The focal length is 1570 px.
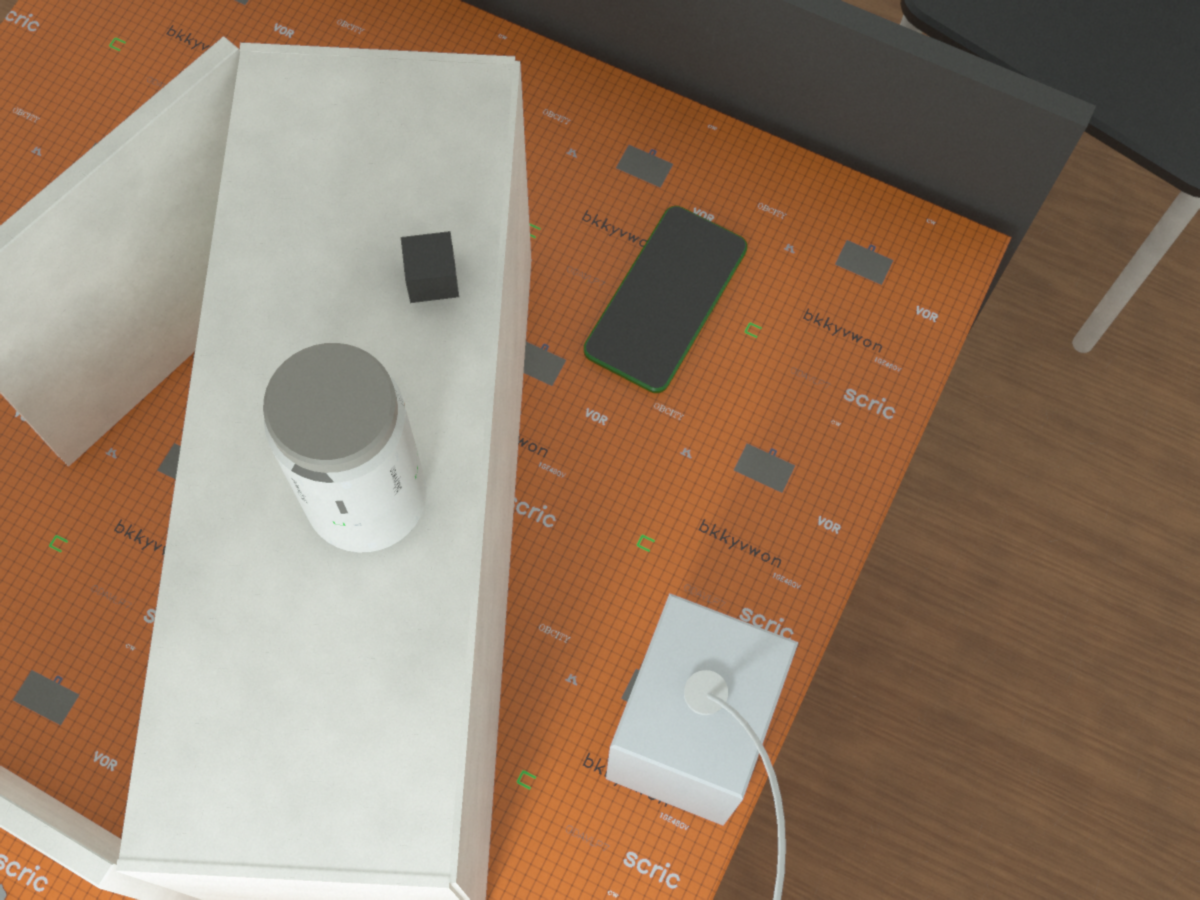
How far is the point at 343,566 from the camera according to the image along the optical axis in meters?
0.891

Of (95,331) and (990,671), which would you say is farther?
(990,671)

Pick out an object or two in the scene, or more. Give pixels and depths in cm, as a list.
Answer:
- phone (665,299): 125.2 cm
- block (429,267): 92.3 cm

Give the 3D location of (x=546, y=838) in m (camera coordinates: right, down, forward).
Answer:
(-0.038, 0.276, 1.114)

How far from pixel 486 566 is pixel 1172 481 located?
143.2 centimetres

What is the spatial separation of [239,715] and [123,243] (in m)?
0.366

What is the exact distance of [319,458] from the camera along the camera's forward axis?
75.7 cm

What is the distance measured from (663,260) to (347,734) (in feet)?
1.785

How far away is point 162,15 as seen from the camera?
53.01 inches

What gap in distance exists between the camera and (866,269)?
1.273 metres

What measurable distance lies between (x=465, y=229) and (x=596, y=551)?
0.318m

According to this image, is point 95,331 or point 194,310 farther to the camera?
point 194,310

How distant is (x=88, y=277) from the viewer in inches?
41.34

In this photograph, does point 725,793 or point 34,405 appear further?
point 34,405

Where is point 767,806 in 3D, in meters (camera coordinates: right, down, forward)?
(0.208, 0.443, 1.946)

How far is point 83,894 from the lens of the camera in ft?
3.597

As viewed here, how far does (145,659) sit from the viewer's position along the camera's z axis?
1.154 m

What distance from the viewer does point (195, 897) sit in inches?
40.05
